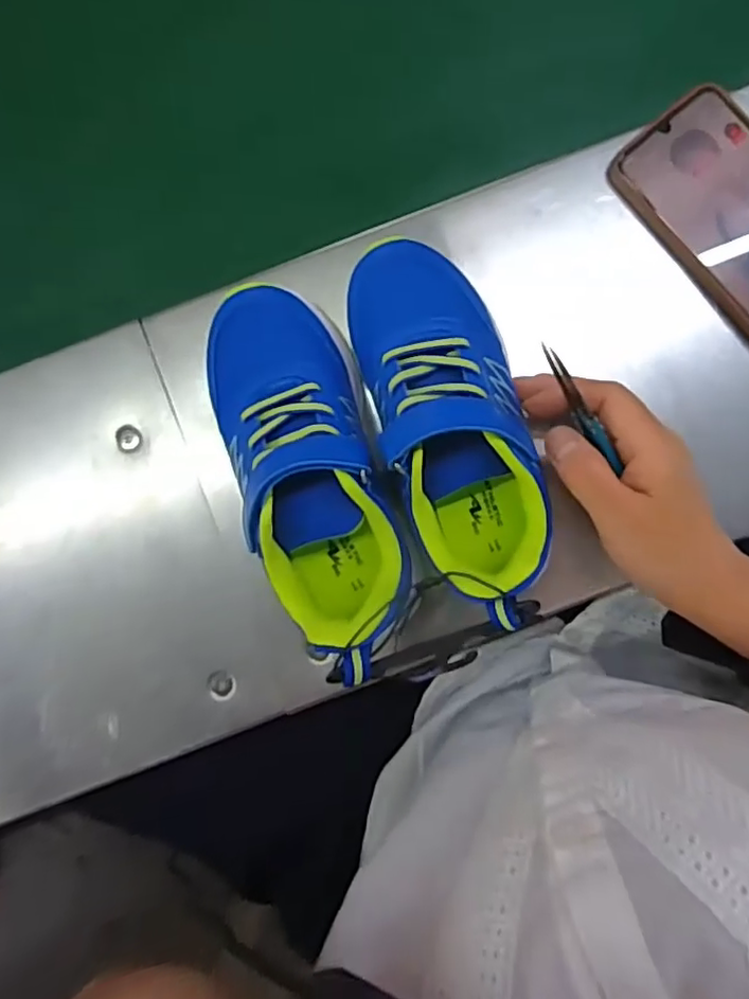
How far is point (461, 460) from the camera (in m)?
0.294
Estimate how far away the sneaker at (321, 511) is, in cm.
33.8
